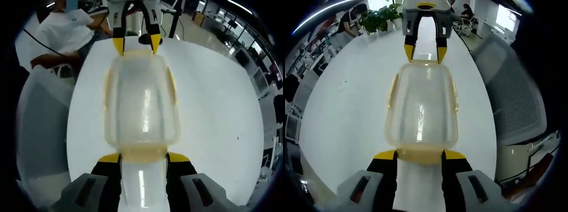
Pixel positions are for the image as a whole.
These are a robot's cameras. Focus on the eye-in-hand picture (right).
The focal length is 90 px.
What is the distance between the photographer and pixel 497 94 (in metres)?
0.27

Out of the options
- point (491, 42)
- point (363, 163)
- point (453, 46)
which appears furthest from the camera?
point (453, 46)

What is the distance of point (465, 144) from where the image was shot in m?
0.20

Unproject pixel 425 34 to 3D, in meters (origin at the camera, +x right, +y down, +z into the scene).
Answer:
(0.015, -0.481, 0.483)

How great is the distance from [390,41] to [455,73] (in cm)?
45.3

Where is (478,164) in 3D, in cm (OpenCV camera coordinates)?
(14.1, 14.8, 17.2)

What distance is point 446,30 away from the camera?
0.457ft

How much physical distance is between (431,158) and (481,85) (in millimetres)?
296

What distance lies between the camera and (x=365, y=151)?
19.6cm

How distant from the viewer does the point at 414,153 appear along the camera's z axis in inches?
4.39

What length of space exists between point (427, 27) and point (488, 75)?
0.62 meters

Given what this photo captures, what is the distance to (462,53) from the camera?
371 mm

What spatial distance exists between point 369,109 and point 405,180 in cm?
22.2

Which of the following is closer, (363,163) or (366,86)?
(363,163)

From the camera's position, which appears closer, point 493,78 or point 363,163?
point 363,163

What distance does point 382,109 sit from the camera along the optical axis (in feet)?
0.82

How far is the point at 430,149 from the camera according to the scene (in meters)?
0.12
